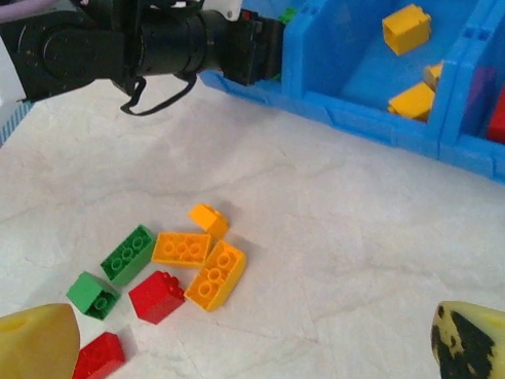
### The small red lego near <157, 296> should sit in the middle of the final image. Adding canvas is not allowed, only trimming: which side, right or left? Return JSON.
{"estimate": "right"}

### Moving sideways, through which edge could the green lego near <132, 255> leave the frame only after the longer trip: right or left? Return JSON.
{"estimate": "right"}

